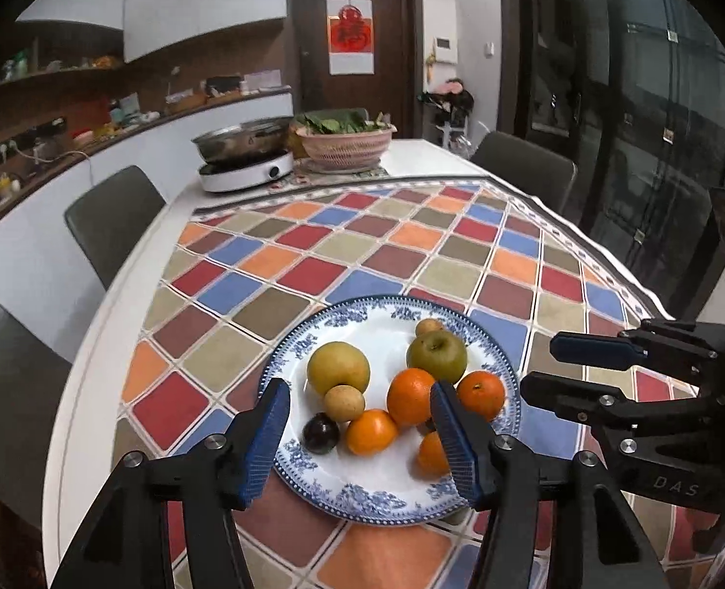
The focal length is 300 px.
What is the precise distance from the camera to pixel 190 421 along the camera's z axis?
21.2 centimetres

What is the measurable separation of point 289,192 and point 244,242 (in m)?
0.215

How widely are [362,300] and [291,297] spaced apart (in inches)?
3.41

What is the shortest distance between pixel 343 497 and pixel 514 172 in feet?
2.721

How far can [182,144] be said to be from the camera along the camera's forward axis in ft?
4.604

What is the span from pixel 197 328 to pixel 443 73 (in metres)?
2.384

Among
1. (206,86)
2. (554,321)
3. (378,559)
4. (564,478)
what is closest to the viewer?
(564,478)

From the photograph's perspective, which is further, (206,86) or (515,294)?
(206,86)

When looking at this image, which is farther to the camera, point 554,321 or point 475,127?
point 475,127

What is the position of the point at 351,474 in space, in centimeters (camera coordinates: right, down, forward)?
(-0.8, 12.4, 17.9)

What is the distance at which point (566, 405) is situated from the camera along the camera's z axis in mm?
102

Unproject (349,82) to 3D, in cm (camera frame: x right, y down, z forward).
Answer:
(-9.0, -158.4, 182.9)

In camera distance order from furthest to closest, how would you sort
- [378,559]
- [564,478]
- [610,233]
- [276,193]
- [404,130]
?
[404,130], [610,233], [276,193], [378,559], [564,478]

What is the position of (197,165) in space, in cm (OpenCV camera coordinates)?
(-101.1, -81.0, 151.8)

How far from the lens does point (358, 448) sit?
7.17 inches

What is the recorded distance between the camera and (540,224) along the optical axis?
1.605ft

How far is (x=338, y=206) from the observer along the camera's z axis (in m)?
0.528

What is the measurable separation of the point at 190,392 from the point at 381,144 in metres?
0.637

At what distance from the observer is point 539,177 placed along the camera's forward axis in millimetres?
627

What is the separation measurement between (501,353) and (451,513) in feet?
0.486

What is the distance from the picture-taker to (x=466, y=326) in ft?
0.907

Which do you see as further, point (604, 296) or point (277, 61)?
point (277, 61)

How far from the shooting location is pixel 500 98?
1423 mm
